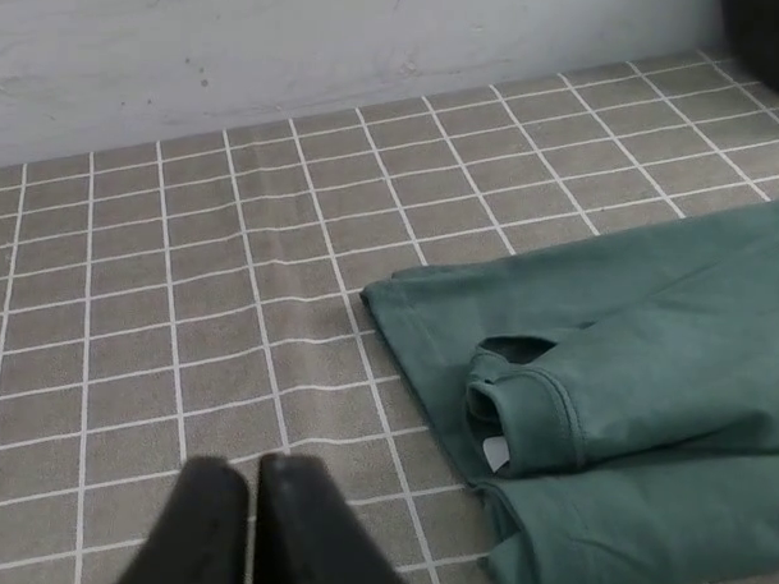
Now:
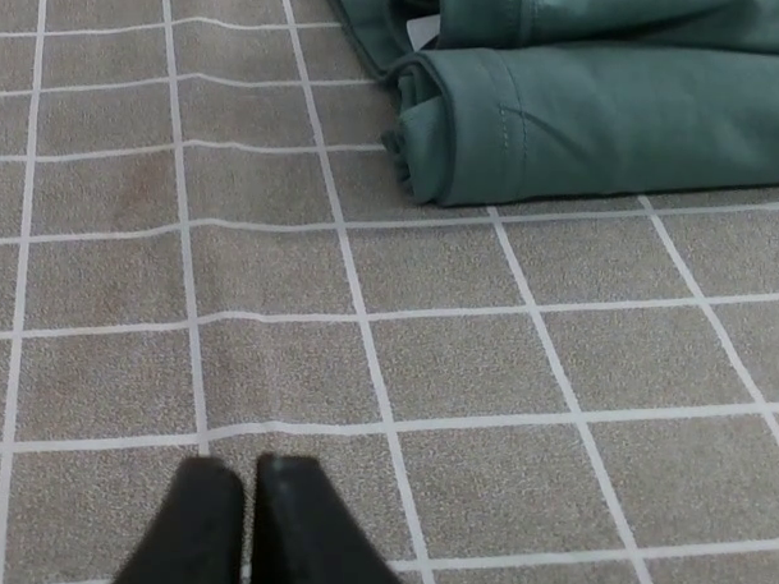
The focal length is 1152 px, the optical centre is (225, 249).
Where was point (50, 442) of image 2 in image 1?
out of view
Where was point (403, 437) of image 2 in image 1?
out of view
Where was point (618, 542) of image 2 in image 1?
out of view
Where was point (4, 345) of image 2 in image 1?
out of view
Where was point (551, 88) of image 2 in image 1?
[610, 513]
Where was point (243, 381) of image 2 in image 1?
out of view
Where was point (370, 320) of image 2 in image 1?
out of view
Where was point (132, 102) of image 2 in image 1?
hidden
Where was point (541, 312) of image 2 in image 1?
out of view
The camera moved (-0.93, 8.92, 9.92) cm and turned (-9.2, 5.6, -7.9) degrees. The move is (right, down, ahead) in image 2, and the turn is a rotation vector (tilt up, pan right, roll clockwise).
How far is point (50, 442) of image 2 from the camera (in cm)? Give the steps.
In image 1: out of view, so can't triangulate
Depth by eye ≈ 28.4 cm
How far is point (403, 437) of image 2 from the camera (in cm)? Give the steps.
In image 1: out of view, so can't triangulate
Depth by eye ≈ 28.6 cm
